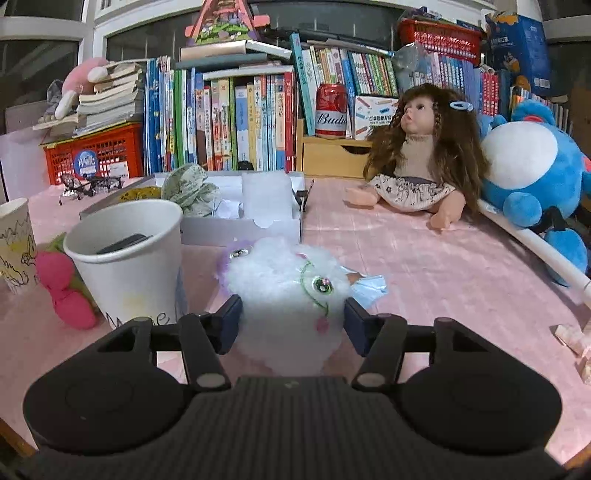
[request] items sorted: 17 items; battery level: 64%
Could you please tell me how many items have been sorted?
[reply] 17 items have been sorted.
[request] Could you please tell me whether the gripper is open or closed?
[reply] The gripper is open.
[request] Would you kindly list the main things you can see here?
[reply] Books, doll, plush toys, cups, drink can, glasses, baskets, tray
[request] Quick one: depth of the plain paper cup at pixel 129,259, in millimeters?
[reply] Around 112 millimetres
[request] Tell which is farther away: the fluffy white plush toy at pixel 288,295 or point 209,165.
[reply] Point 209,165
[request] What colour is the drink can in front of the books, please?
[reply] The drink can is red.
